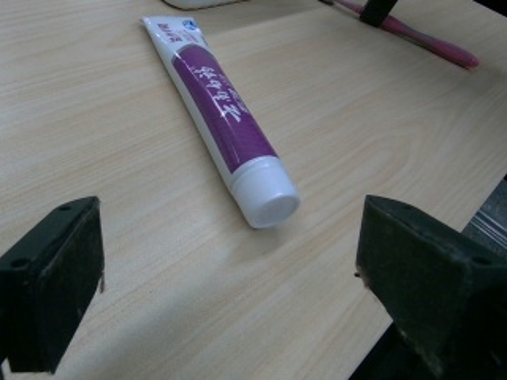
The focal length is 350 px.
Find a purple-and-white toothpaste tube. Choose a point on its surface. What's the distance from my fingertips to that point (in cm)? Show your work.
Where the fingertips would meet: pixel (233, 212), depth: about 11.4 cm
Purple-and-white toothpaste tube: pixel (217, 119), depth: about 18.3 cm
Forward = object depth - fingertip depth = 18.3 - 11.4 = 6.9 cm
Right of the fingertips: about -0.3 cm
Down from the fingertips: about -4.5 cm
Straight-line distance = sqrt(forward^2 + right^2 + down^2) = sqrt(6.9^2 + (-0.3)^2 + (-4.5)^2) = 8.2 cm
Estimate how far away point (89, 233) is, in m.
0.088
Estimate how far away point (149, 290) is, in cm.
14.6
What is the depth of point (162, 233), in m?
0.164
